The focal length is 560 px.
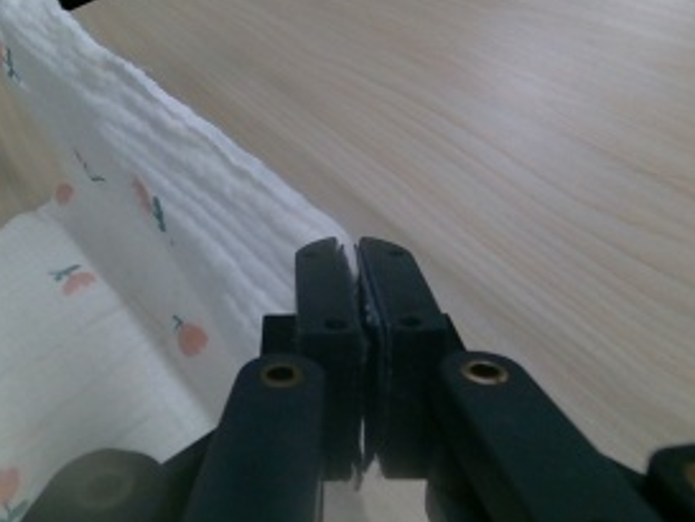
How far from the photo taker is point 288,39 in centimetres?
41.4

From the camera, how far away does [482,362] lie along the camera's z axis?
74 mm

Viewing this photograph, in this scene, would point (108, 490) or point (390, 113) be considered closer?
point (108, 490)

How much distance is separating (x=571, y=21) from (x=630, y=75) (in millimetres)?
71

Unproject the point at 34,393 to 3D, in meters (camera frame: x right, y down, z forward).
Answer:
(-0.140, 0.059, 0.236)

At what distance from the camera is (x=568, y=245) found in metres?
0.26

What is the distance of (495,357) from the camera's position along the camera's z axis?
7.5cm

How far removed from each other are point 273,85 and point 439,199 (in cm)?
15.9

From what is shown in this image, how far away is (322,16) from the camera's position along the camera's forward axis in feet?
1.42

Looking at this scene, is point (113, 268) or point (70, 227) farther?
point (70, 227)

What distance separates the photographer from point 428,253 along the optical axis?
0.27m

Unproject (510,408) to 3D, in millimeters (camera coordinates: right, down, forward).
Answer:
(18, 17, 64)

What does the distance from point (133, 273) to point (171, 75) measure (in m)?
0.19

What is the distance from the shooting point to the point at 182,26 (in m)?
0.45

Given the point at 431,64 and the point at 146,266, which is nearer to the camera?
the point at 146,266

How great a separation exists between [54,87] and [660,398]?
263 millimetres

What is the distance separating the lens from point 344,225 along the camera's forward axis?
283 mm

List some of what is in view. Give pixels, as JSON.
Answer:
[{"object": "raised cloth", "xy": [143, 187]}]
